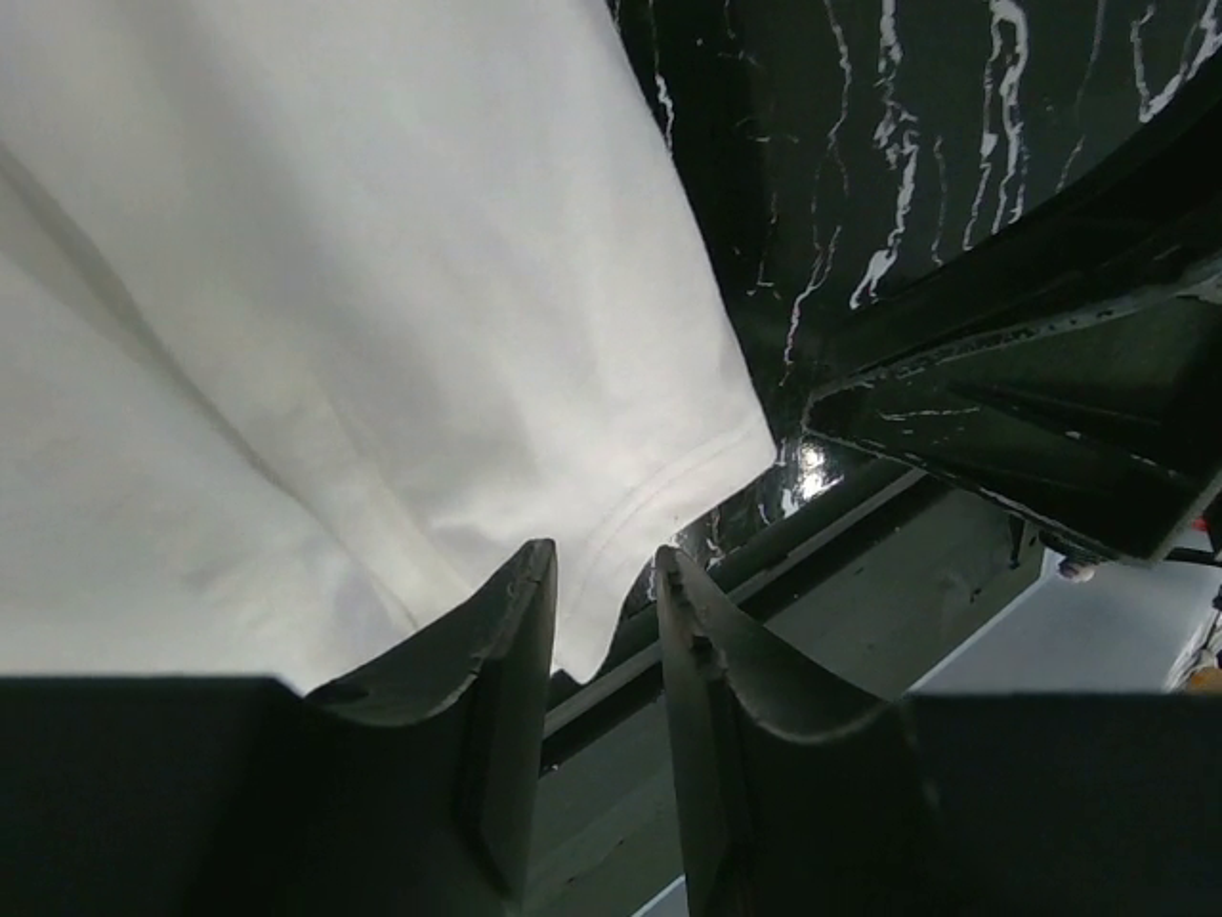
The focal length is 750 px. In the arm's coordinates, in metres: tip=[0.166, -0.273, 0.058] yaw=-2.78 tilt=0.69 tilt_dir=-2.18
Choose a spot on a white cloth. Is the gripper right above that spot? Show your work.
White cloth: at (363, 319)
Going straight down, the gripper lands at: (495, 464)
Gap right in the picture ≈ -0.026 m
Gap up in the picture ≈ 0.041 m
Picture right, in the arm's axes = (cos(yaw), sin(yaw)) = (cos(-2.78), sin(-2.78)) = (-0.935, -0.354)
Picture up, in the arm's axes = (-sin(yaw), cos(yaw)) = (0.354, -0.935)
Move = gap right * picture right + gap up * picture up = -0.026 * (-0.935, -0.354) + 0.041 * (0.354, -0.935) = (0.039, -0.029) m
New position = tip + move = (0.166, -0.273) + (0.039, -0.029) = (0.205, -0.302) m
Length of the move = sqrt(0.039^2 + (-0.029)^2) = 0.049 m
Lined up (within 0.02 m)? 0.049 >= 0.02, so no
